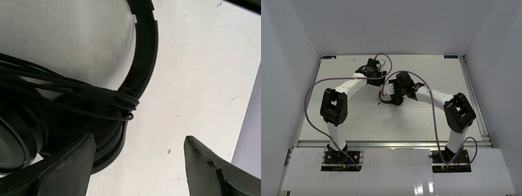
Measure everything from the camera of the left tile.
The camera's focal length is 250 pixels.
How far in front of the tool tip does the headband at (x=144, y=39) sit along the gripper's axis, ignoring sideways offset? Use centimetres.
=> 11.5
